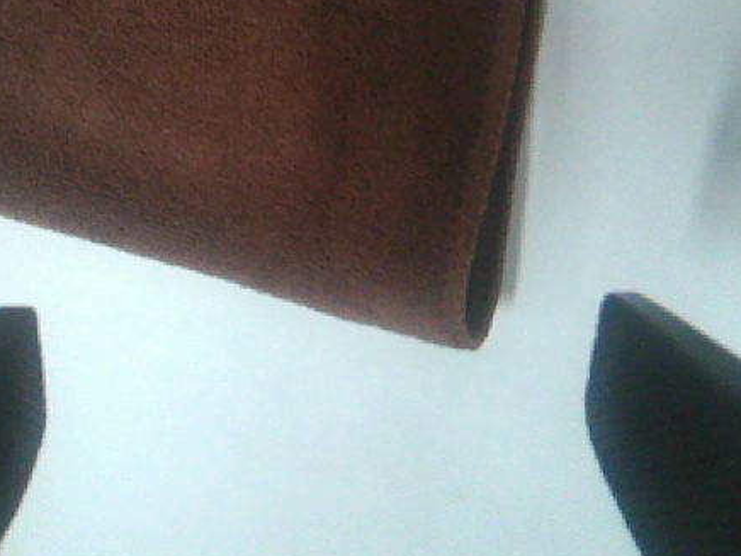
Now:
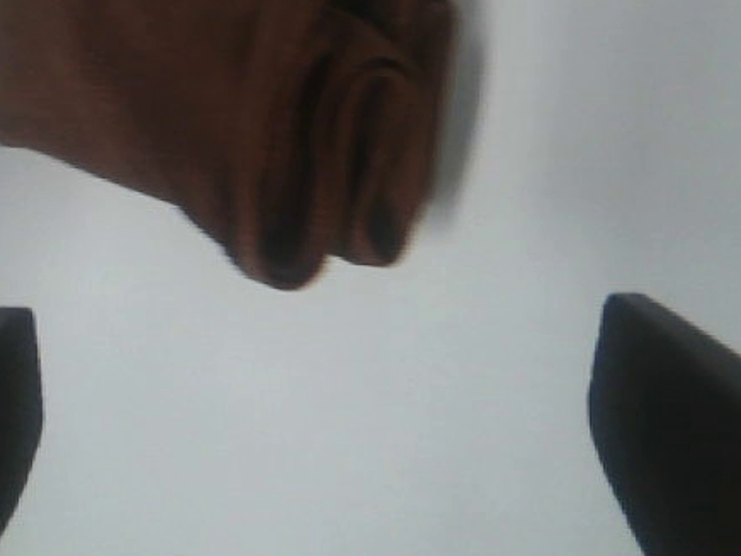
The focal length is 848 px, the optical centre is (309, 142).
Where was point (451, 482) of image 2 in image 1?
[222, 408]
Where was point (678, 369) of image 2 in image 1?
on the gripper
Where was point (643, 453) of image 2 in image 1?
on the gripper
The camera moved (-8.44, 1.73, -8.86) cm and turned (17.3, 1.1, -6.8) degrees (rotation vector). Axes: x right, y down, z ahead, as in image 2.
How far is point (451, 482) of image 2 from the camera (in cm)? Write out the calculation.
In image 1: (222, 408)
Lens distortion: small
Without the rotation = (222, 408) rotated by (-17.3, -1.1, 6.8) degrees = (137, 714)
Shift in x = 137 - 451 = -314 px
Pixels from centre = 137 - 309 = -172 px
Depth = (focal length × move right - pixels from centre × move ahead) / shift = (848 × (-8.44) - (-172) × (-8.86)) / (-314) = (-7157.12 - 1523.92) / (-314) = -8681.04 / (-314) = 27.6 cm
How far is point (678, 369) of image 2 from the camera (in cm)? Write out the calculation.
In image 1: it moves with the camera, so can't triangulate
Depth by eye ≈ 9.7 cm
